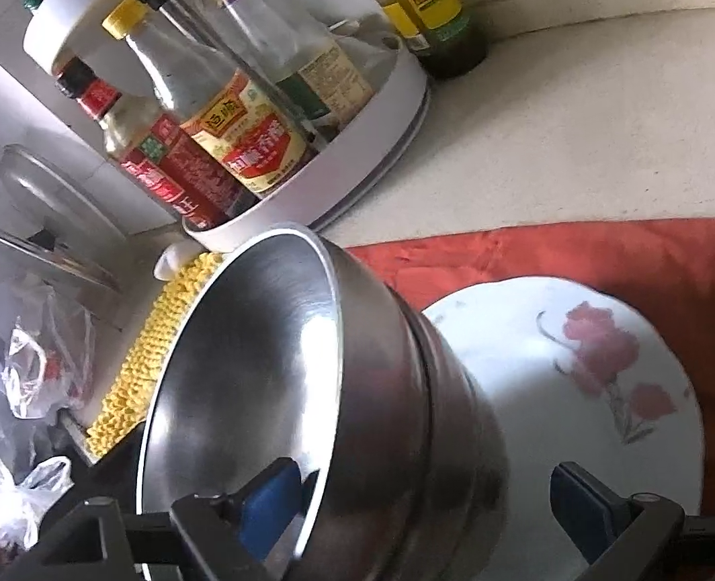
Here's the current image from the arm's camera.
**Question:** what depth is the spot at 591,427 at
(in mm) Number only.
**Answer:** 169

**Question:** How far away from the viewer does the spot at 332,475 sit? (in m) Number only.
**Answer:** 0.086

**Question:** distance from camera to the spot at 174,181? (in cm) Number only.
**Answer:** 41.9

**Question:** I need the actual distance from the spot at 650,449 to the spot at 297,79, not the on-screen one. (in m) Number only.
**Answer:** 0.354

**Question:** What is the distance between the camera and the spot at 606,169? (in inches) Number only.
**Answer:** 10.9

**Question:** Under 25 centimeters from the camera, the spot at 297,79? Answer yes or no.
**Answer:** No.

